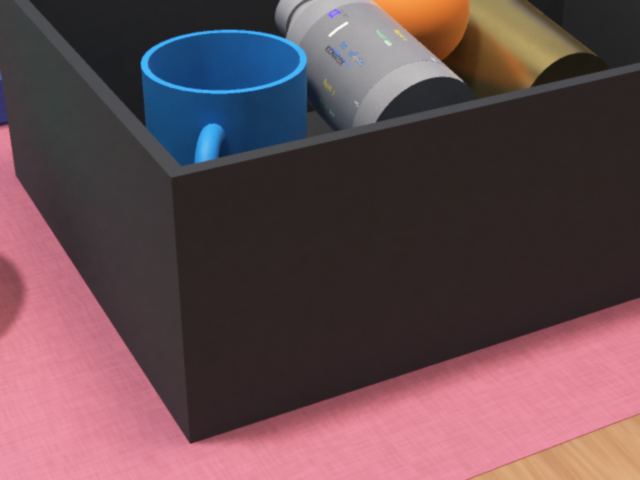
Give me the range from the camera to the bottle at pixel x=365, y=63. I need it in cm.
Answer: 55.0 centimeters
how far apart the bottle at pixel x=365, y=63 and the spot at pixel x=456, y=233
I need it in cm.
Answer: 10.2 centimeters
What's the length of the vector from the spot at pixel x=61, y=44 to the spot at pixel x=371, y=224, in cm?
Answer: 16.4 centimeters
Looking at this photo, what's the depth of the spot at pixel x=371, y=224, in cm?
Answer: 47.0 centimeters
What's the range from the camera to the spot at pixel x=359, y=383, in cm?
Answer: 50.8 centimeters
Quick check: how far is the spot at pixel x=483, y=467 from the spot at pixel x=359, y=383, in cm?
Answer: 6.8 centimeters
